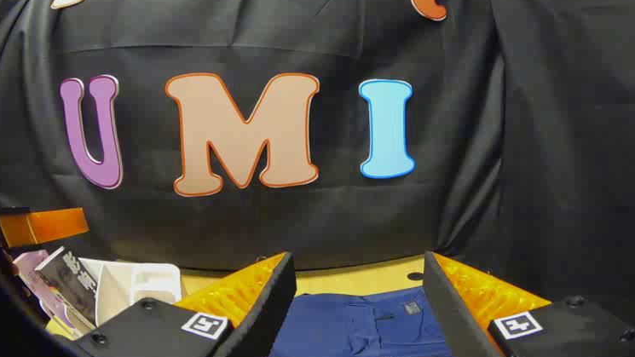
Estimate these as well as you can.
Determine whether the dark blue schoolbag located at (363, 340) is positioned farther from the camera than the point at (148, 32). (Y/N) N
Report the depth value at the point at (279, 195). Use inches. 26.6 in
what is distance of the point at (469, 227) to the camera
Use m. 0.834 m
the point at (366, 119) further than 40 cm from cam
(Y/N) Y
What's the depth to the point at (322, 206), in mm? 712 mm
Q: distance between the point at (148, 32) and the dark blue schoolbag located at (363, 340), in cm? 88.6 cm
